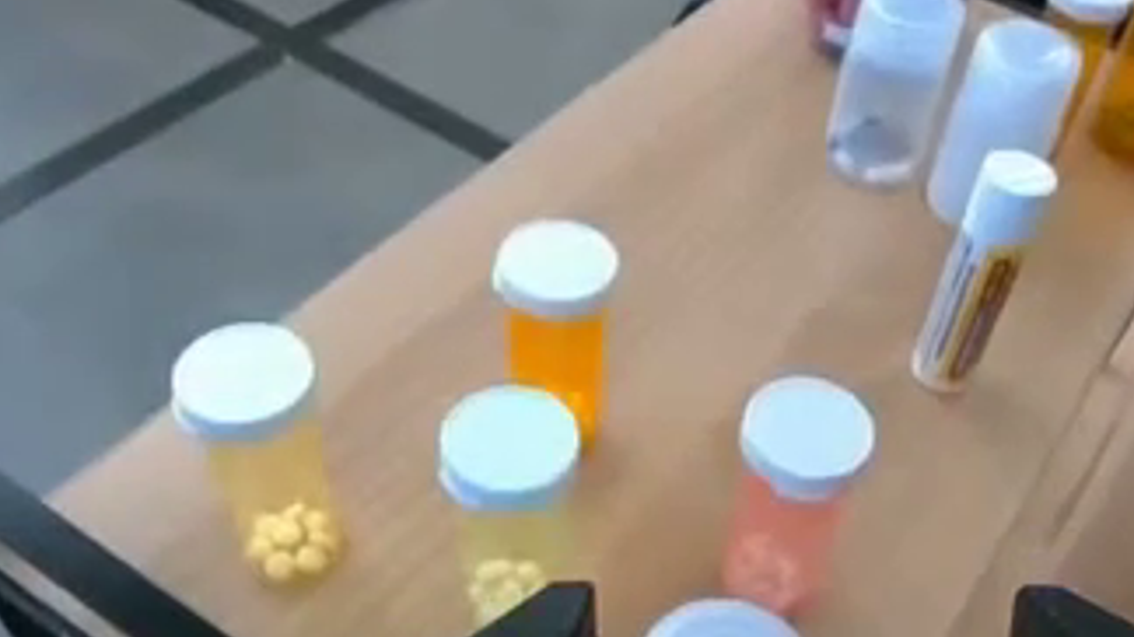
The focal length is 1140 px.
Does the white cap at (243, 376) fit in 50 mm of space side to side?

yes

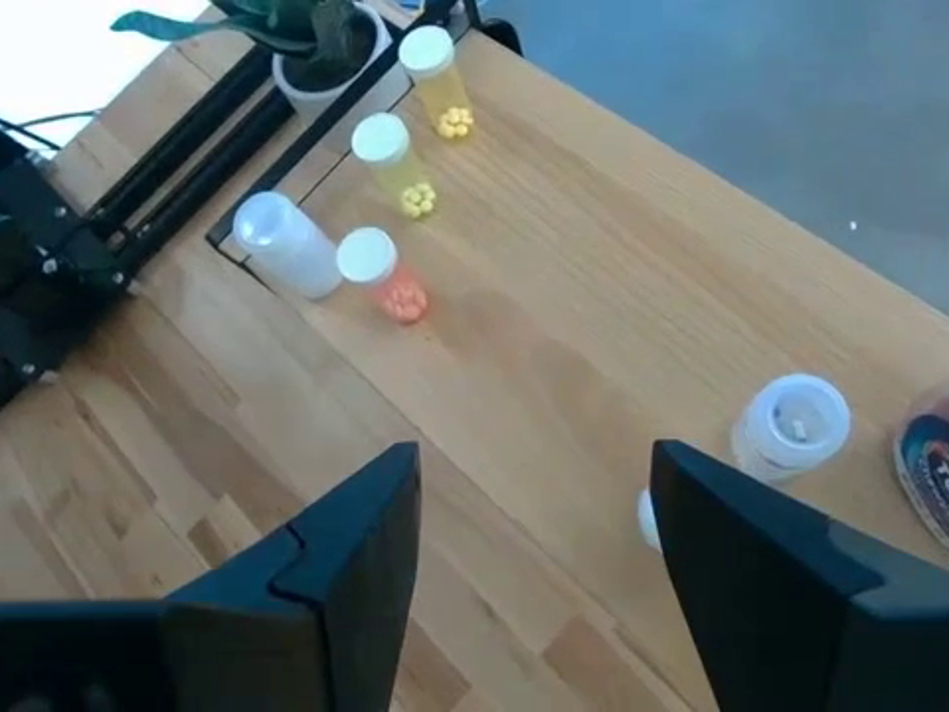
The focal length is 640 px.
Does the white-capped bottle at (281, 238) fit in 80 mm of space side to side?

yes

